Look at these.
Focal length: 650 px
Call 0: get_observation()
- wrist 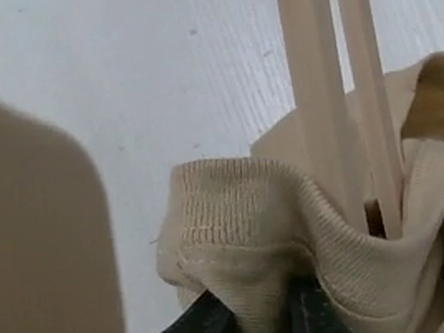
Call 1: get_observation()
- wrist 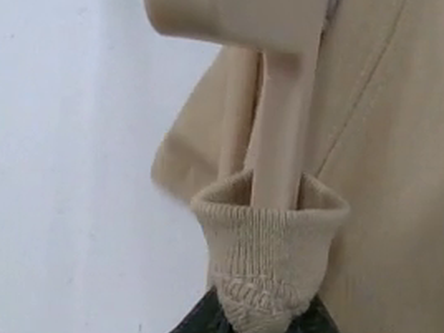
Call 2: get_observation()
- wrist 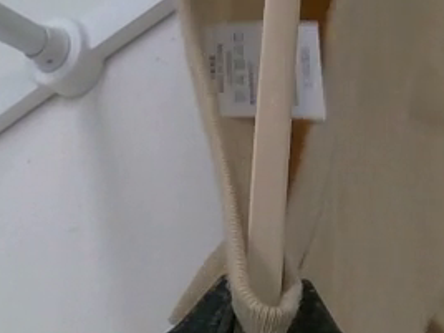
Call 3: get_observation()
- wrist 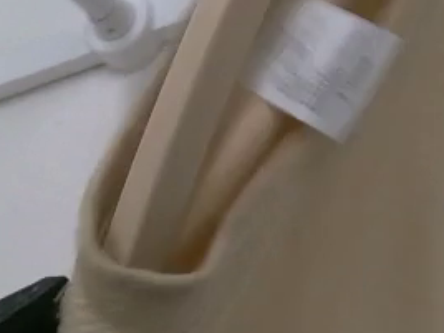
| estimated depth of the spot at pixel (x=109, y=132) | 51 cm |
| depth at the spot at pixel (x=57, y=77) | 55 cm |
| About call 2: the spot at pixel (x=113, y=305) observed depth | 48 cm |
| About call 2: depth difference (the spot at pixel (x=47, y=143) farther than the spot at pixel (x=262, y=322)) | 44 cm |
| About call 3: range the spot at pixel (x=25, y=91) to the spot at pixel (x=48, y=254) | 15 cm |
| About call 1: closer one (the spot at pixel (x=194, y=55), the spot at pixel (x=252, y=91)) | The spot at pixel (x=252, y=91) |
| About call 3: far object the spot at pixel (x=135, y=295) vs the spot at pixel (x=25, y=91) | The spot at pixel (x=25, y=91) |
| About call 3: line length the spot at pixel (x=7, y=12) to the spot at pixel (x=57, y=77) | 10 cm |
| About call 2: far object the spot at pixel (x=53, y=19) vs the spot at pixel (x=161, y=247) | The spot at pixel (x=53, y=19) |
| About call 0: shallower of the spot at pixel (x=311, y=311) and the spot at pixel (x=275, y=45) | The spot at pixel (x=311, y=311) |
